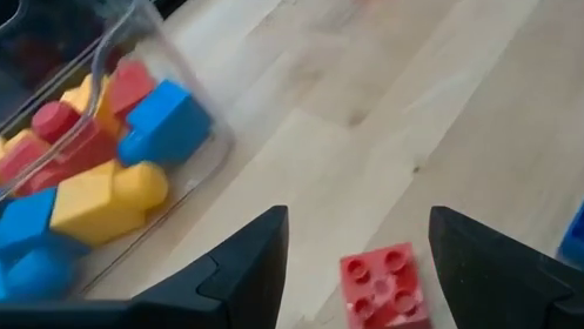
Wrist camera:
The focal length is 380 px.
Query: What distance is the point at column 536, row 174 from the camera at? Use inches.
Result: 6.7 inches
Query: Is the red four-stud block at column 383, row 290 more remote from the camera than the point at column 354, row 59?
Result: no
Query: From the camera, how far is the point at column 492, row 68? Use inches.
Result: 8.3 inches
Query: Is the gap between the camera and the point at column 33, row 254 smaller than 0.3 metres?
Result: yes
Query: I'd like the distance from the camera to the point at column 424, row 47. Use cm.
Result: 23.9 centimetres
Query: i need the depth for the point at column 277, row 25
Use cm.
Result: 30.9 centimetres
